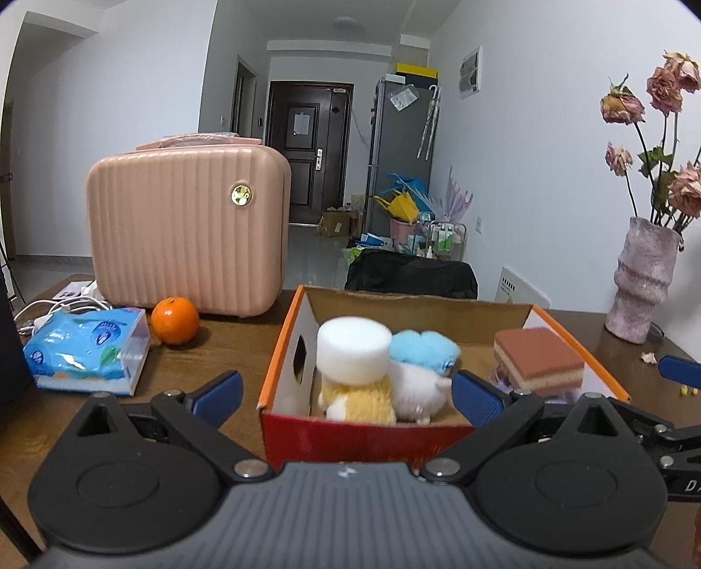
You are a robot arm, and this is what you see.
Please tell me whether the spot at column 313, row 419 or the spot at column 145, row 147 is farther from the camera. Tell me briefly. The spot at column 145, row 147, it's more distant.
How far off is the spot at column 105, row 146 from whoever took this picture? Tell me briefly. 2.08 metres from the camera.
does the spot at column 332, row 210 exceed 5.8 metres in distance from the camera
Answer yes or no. no
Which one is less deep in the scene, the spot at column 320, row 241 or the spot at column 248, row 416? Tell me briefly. That's the spot at column 248, row 416.
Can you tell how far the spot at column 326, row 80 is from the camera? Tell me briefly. The spot at column 326, row 80 sits about 3.78 metres away.
